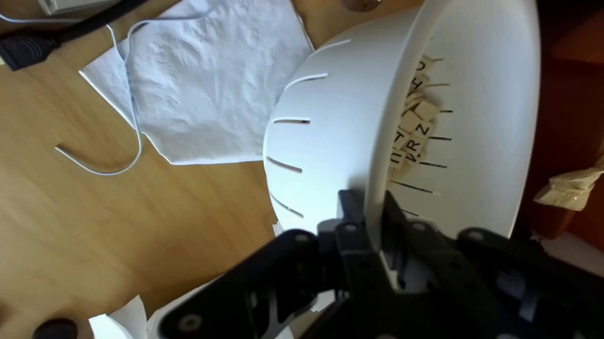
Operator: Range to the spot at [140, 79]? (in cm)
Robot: 24.8
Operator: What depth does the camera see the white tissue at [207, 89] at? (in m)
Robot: 0.275
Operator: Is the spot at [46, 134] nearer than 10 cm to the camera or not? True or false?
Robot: false
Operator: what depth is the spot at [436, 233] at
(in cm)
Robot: 12.5
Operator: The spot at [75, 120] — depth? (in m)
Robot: 0.237
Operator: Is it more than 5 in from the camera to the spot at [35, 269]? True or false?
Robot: true
